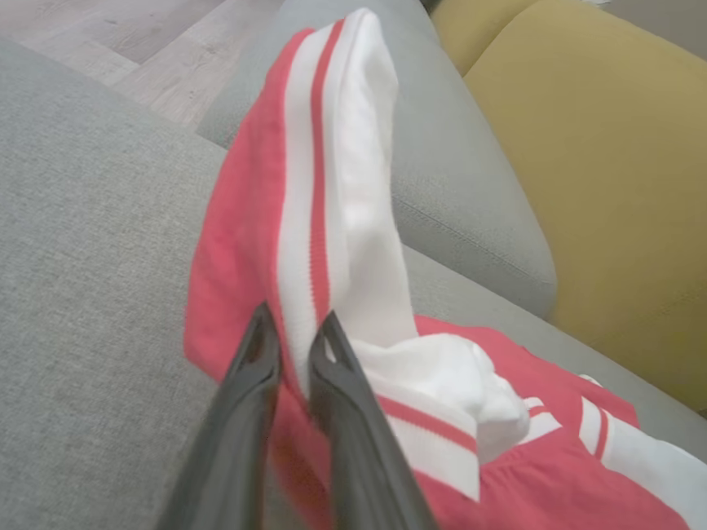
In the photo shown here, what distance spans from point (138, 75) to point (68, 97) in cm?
86.1

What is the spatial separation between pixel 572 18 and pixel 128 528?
1.325 metres

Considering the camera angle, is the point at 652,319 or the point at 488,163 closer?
the point at 652,319

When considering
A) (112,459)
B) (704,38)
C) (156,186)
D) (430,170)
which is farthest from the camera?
(704,38)

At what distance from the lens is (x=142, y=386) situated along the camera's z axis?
0.479 ft

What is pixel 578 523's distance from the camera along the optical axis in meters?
0.162

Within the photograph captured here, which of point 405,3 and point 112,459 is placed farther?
point 405,3

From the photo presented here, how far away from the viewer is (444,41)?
1668 mm

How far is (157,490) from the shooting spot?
0.419 feet

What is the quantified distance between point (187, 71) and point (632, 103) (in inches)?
40.88

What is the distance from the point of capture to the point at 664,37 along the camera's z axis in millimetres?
1217

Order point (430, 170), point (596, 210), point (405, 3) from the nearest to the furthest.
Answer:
point (430, 170)
point (596, 210)
point (405, 3)

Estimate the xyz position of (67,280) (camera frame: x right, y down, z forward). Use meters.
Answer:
(-0.124, 0.006, 0.155)

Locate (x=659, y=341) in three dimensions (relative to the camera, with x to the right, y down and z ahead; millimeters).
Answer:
(415, 105, 592)

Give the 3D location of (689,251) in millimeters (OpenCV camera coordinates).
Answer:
(429, -17, 564)

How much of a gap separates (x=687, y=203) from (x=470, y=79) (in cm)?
92.8

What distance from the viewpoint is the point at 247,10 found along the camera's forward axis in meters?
1.678

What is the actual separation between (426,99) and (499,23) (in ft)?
2.904

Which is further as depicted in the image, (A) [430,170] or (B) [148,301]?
(A) [430,170]

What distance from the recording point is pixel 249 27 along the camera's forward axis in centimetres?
155.2

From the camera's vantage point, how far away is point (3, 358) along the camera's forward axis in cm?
12.3

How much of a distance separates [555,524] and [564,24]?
48.18 inches

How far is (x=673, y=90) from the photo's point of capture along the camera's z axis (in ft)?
2.326
